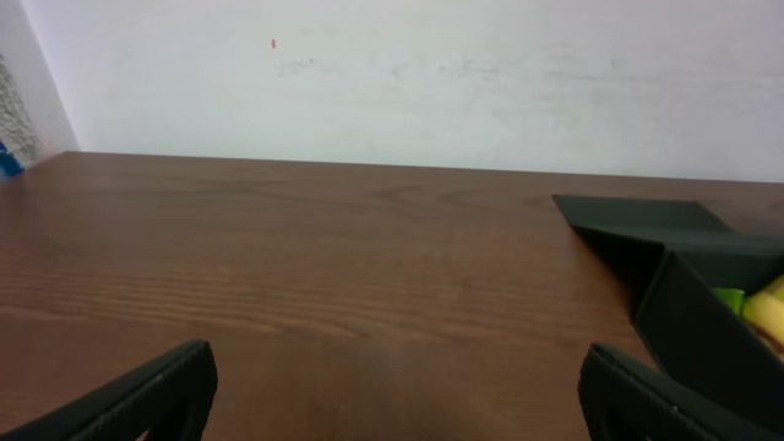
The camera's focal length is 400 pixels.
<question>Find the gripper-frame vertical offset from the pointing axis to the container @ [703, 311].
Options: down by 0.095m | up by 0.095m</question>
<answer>down by 0.095m</answer>
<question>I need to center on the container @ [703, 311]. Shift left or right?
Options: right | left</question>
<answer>right</answer>
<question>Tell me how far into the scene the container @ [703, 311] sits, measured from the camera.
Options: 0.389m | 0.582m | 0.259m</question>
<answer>0.259m</answer>
